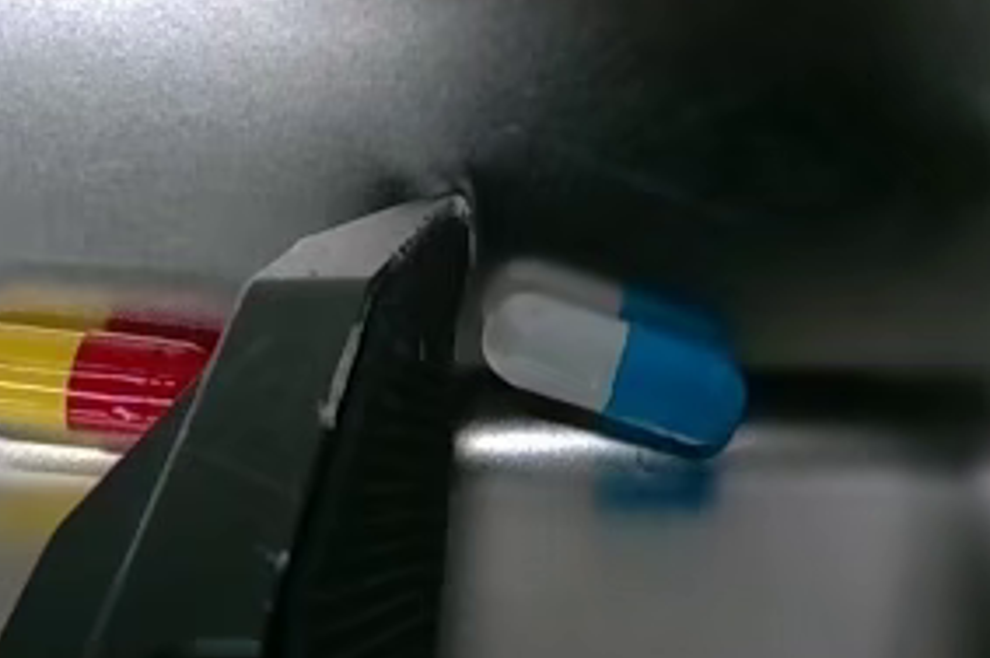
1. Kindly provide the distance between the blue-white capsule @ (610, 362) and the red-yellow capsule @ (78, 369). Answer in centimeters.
3.9 cm
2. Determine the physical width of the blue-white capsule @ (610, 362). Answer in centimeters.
1.0 cm
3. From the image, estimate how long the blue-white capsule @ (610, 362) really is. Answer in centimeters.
2.1 cm
